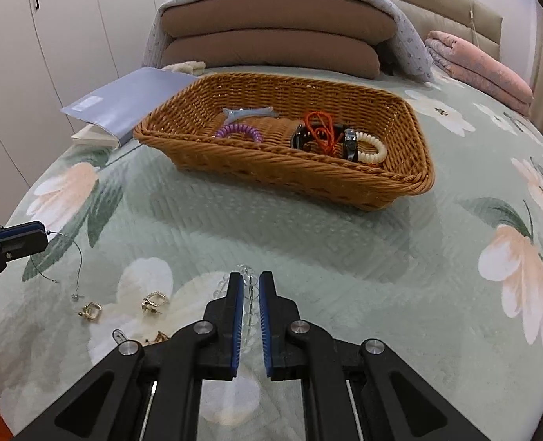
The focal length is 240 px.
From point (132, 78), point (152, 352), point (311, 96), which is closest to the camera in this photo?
point (152, 352)

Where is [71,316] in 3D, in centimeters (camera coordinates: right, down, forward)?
(-17.5, 8.7, 14.7)

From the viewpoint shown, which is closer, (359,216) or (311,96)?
(359,216)

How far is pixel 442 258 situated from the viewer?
0.602 feet

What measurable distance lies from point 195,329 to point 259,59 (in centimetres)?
65.2

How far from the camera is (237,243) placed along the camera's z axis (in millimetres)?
200

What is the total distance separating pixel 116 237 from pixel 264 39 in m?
0.58

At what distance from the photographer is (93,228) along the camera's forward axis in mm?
210

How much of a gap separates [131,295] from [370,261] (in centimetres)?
19.8

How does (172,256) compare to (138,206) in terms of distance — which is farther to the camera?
(138,206)

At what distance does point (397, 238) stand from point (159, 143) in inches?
9.22

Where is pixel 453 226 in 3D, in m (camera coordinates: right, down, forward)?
(0.196, 0.007, 0.206)

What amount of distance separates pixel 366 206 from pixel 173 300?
0.602 feet

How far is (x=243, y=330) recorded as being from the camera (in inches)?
6.11

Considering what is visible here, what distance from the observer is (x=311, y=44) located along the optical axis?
0.48m

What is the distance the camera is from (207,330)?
0.08m

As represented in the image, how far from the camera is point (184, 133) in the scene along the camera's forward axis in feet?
0.90

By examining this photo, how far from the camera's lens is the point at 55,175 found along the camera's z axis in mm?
286

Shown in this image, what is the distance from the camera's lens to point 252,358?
142 millimetres

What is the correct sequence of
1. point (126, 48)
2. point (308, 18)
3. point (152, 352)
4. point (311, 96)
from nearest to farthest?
point (152, 352) → point (311, 96) → point (308, 18) → point (126, 48)

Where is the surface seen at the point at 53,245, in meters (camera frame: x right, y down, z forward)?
(-0.251, 0.031, 0.195)

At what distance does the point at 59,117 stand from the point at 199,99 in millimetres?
1045

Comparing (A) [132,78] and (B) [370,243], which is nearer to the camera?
(B) [370,243]
